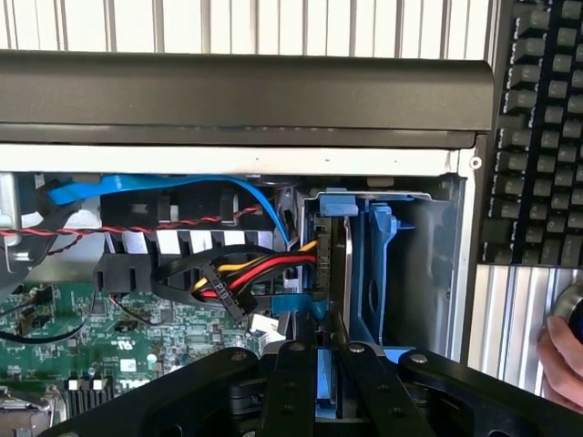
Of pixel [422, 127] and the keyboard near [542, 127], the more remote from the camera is the keyboard near [542, 127].
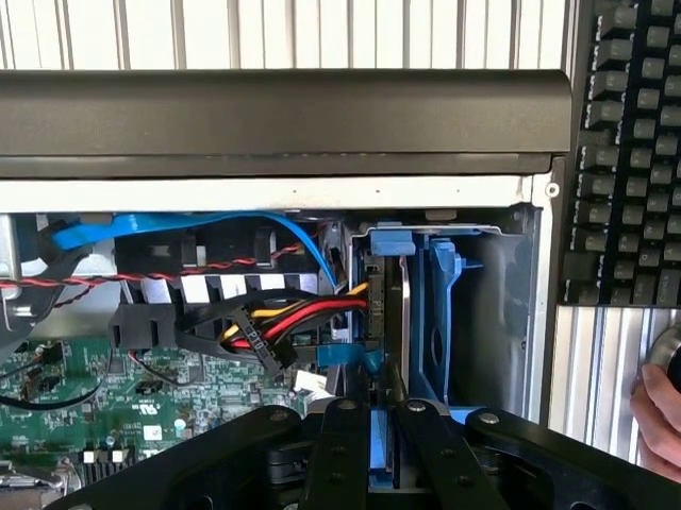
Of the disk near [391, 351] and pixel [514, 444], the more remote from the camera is the disk near [391, 351].
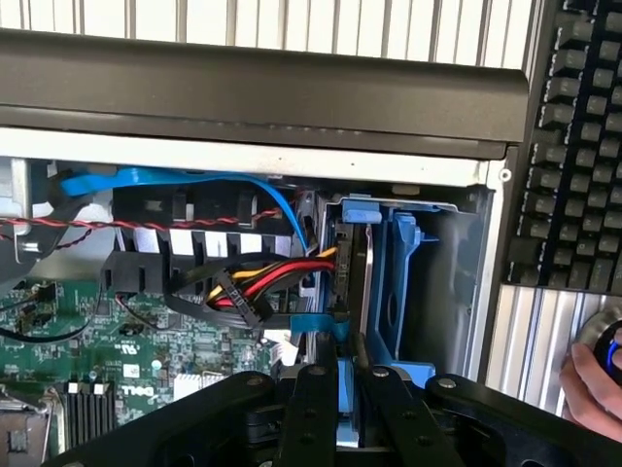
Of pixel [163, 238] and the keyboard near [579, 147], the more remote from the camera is the keyboard near [579, 147].
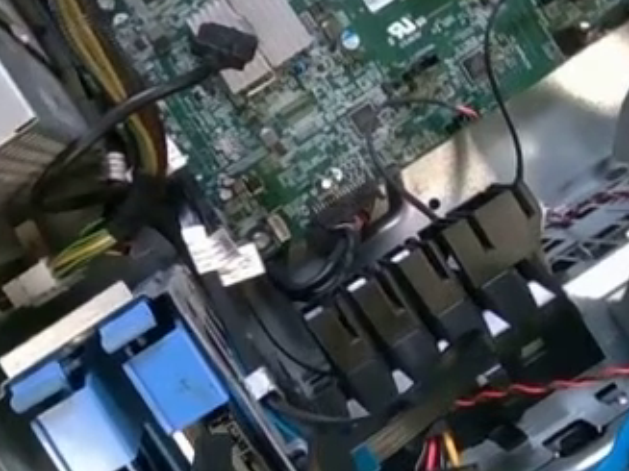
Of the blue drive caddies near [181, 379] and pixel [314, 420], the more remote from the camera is pixel [314, 420].
